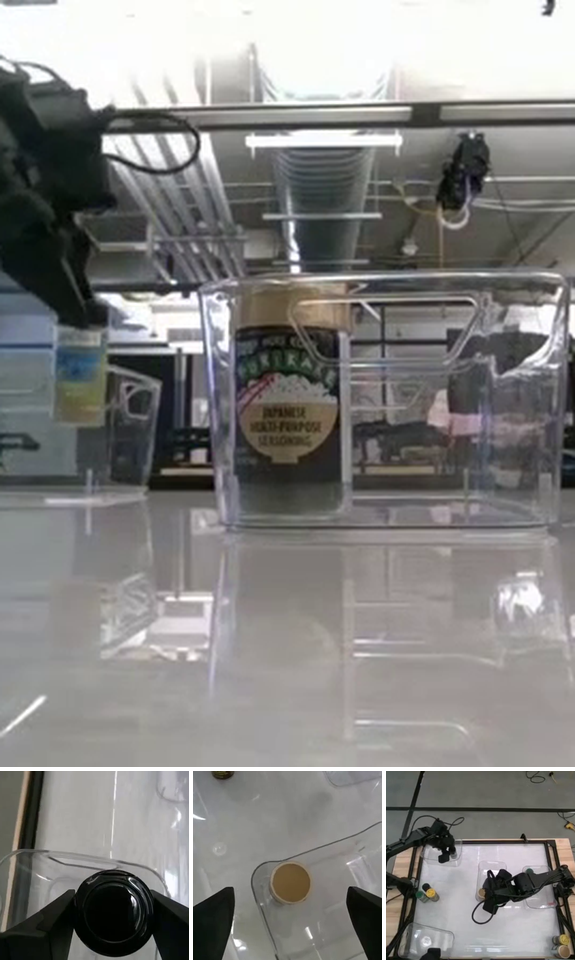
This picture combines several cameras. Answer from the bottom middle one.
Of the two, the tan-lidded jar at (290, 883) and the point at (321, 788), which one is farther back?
The point at (321, 788)
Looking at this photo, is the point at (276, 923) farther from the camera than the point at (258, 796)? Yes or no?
No
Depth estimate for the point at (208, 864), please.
383 mm
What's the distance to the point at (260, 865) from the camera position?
396 mm
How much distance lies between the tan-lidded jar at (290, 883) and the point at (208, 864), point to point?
191 mm
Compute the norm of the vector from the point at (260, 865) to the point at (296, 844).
85 mm
